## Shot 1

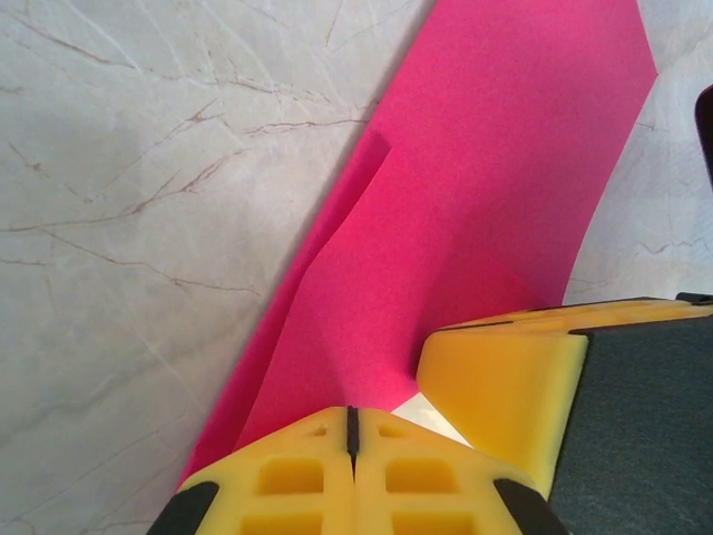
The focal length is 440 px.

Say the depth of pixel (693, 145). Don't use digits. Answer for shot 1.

Nineteen centimetres.

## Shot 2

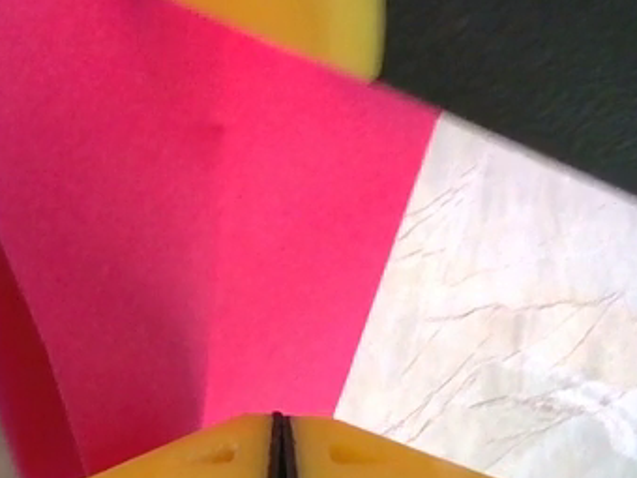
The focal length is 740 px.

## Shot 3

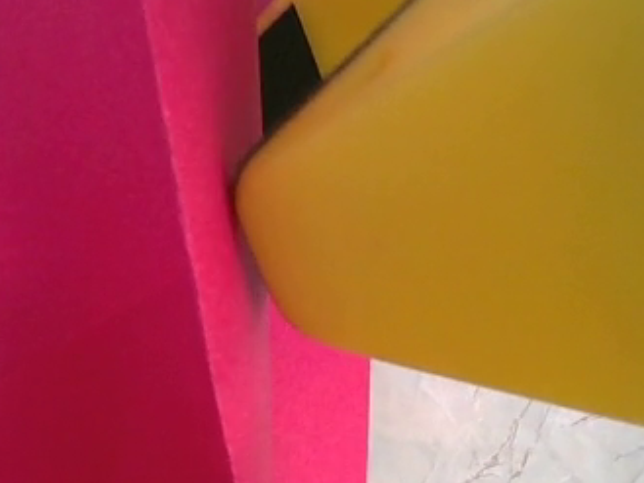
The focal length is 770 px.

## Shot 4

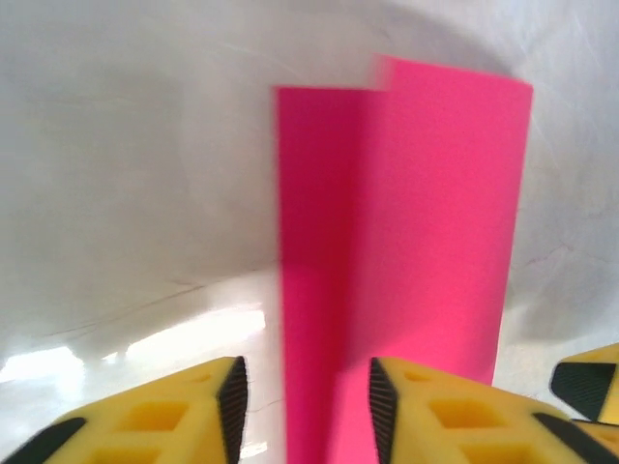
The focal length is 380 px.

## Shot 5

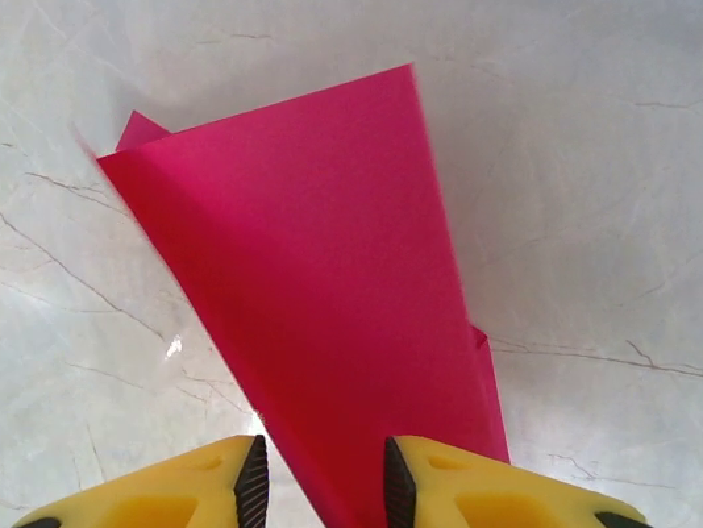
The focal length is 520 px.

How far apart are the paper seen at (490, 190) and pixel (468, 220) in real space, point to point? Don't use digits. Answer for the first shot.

One centimetre.

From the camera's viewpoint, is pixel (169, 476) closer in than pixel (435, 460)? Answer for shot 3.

Yes.

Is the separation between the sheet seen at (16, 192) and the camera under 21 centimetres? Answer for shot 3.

Yes.

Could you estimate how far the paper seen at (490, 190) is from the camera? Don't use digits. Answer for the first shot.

Twelve centimetres.

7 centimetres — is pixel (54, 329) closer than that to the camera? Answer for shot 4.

No.

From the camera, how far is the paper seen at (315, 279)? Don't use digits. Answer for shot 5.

Twelve centimetres.

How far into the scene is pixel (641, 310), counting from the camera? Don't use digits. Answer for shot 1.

Ten centimetres.

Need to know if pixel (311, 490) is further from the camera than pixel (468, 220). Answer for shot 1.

No.

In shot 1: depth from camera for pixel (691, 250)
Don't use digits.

Twenty-one centimetres.

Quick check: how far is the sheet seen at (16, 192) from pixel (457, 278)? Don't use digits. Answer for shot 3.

Six centimetres.

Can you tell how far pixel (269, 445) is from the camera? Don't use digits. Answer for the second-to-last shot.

Thirteen centimetres.

